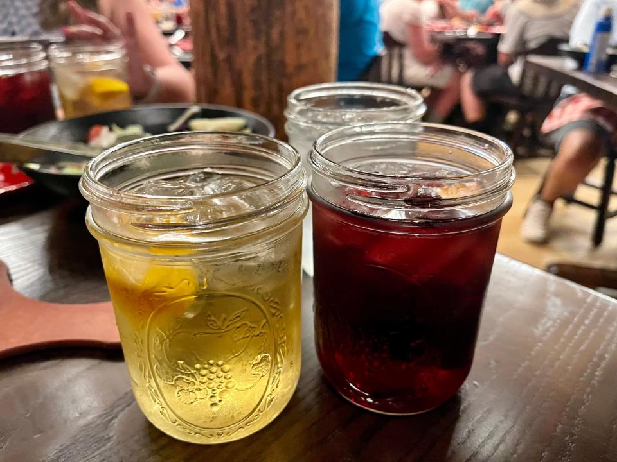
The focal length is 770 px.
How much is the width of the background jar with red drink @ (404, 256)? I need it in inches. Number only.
3.3
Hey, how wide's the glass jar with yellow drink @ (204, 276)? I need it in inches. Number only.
3.5
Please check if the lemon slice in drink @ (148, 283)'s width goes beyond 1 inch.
Yes
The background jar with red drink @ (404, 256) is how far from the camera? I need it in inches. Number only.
14.0
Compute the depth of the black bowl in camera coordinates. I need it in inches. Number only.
25.2
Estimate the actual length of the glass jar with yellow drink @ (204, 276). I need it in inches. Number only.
5.6
